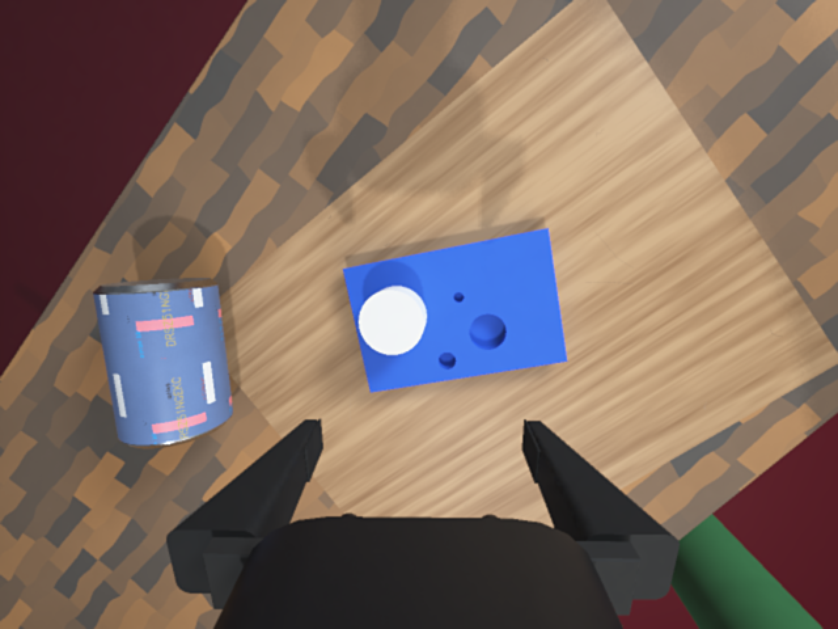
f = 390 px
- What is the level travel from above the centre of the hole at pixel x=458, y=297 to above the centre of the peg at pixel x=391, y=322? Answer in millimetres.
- 48 millimetres
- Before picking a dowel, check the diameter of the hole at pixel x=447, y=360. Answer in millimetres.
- 13 millimetres
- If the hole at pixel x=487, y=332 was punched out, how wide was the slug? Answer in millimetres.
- 27 millimetres
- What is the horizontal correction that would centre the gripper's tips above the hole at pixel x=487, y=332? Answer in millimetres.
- 41 millimetres
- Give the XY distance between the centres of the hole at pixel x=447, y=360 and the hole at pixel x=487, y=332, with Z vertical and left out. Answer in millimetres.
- 37 millimetres
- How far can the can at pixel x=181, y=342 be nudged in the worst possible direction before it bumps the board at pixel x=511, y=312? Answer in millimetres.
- 93 millimetres
